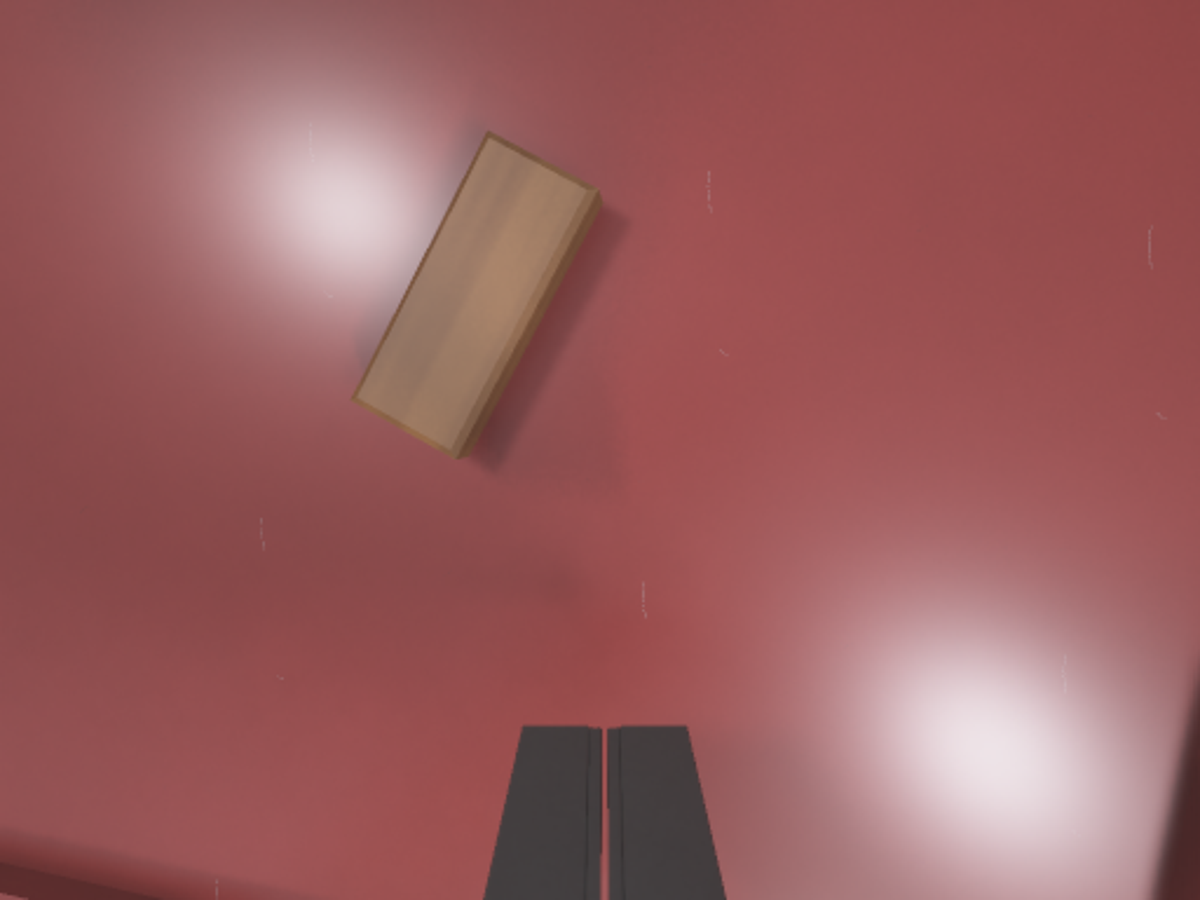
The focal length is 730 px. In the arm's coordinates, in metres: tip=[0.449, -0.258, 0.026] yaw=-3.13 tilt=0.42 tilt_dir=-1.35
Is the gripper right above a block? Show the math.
Block: at (476, 296)
Spot straight below the gripper: (621, 669)
Offset right in the image ~ -0.022 m
Offset up in the image ~ 0.065 m
Image right, in the arm's axes = (cos(yaw), sin(yaw)) = (cos(-3.13), sin(-3.13)) = (-1.000, -0.012)
Image up, in the arm's axes = (-sin(yaw), cos(yaw)) = (0.012, -1.000)
Move = offset right * image right + offset up * image up = -0.022 * (-1.000, -0.012) + 0.065 * (0.012, -1.000) = (0.023, -0.065) m
Goal = tip + move = (0.449, -0.258) + (0.023, -0.065) = (0.472, -0.323) m
Length of the move = sqrt(0.023**2 + (-0.065)**2) = 0.069 m
Lined up (within 0.02 m)? 0.069 >= 0.02, so no
